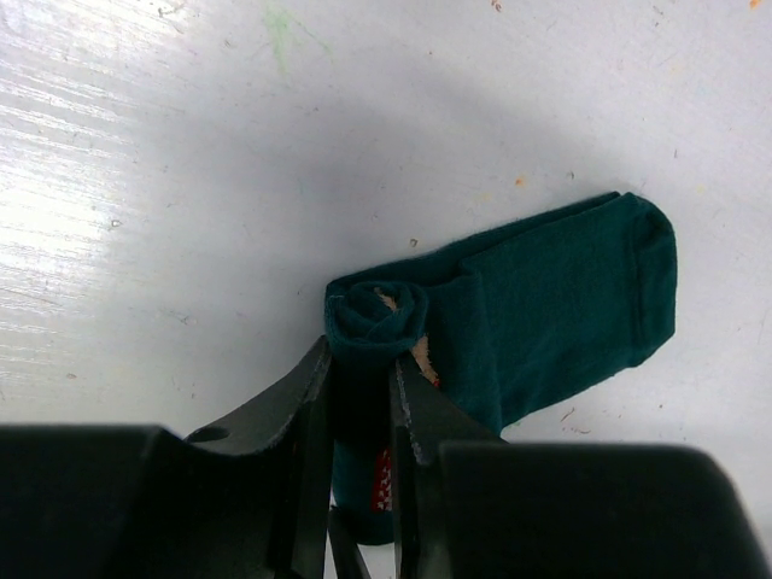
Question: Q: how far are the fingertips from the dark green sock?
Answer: 2.9 in

